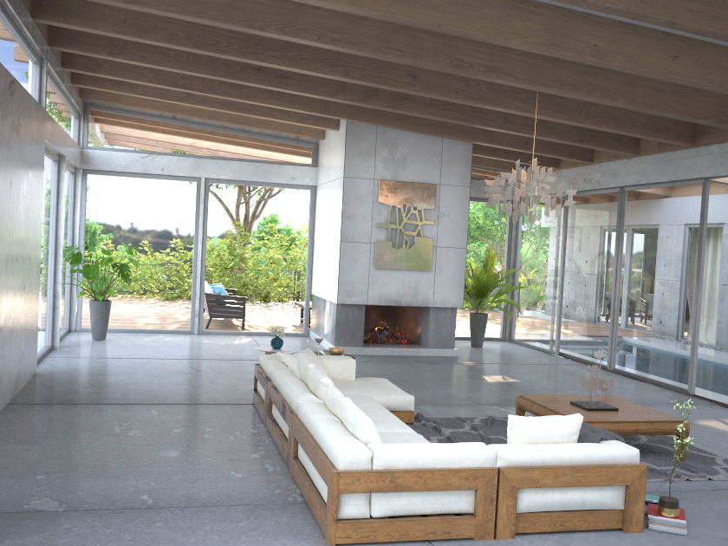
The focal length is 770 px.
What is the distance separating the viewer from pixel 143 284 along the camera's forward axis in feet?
42.5

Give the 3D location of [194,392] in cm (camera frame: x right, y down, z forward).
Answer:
(-182, 128, 823)

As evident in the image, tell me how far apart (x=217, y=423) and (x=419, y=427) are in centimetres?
184

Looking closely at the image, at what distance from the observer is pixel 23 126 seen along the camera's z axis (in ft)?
24.4

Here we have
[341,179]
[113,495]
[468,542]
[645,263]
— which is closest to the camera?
[468,542]

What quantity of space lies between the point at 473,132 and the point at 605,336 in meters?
3.68

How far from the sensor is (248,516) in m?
4.61

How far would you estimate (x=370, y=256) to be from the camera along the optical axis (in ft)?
38.4

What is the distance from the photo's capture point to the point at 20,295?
301 inches

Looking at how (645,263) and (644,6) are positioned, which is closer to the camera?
(644,6)

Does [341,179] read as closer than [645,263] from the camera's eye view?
No

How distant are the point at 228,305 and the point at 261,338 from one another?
0.86 m

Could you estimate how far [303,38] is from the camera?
282 inches

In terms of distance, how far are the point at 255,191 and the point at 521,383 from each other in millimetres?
5939

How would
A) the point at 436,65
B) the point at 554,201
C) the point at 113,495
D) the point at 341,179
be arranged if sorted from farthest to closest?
the point at 341,179 → the point at 436,65 → the point at 554,201 → the point at 113,495

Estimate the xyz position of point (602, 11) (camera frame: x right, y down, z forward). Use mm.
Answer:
(1693, -1853, 5467)

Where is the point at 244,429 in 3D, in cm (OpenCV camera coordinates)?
(-105, 137, 673)

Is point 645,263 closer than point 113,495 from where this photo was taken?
No

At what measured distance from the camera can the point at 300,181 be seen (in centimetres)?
1349

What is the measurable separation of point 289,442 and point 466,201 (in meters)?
7.24

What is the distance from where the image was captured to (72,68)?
996 centimetres

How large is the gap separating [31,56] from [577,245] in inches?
334

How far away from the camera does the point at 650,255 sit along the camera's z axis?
10.7 meters
